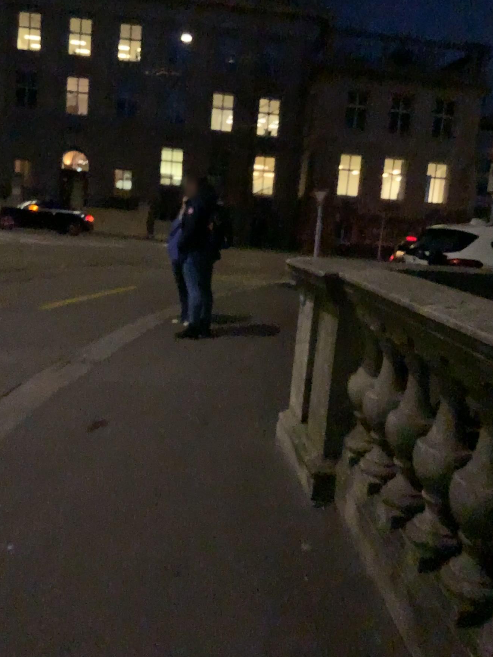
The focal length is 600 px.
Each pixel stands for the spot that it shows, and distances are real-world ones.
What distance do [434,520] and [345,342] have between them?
0.91 meters

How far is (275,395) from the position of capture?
442cm

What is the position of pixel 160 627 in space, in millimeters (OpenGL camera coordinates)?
(-268, -934, -1898)

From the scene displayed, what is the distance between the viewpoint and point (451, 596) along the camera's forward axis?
1.75 meters

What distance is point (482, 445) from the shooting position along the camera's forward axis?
164cm

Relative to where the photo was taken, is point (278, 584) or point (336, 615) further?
point (278, 584)

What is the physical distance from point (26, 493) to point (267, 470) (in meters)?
1.16

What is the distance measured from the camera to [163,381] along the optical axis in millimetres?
4640

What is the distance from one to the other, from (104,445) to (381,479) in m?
1.59

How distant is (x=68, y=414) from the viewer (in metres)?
3.72

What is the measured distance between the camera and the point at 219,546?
238 centimetres

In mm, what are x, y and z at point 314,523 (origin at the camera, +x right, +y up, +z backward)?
(291, -836, -2593)

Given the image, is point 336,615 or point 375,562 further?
point 375,562

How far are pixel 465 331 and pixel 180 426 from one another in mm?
2413

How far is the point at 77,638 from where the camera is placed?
1.82 meters

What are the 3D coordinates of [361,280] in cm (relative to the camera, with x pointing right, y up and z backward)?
(44, 18, -227)

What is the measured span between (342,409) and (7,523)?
4.86 ft

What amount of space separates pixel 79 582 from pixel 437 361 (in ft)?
4.66

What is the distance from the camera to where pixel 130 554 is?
7.47 ft

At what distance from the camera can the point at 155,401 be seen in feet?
13.5
